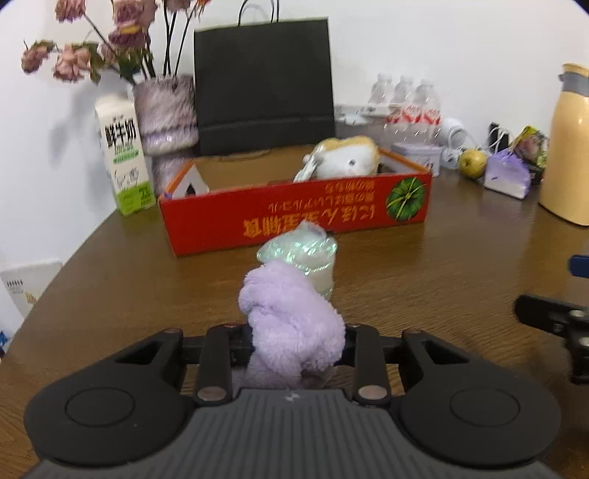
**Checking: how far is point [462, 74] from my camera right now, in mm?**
549 millimeters

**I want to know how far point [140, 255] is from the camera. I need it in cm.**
31.7 centimeters

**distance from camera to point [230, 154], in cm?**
48.8 centimeters

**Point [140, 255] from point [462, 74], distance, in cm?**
86.6 centimeters

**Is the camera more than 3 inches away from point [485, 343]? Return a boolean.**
True

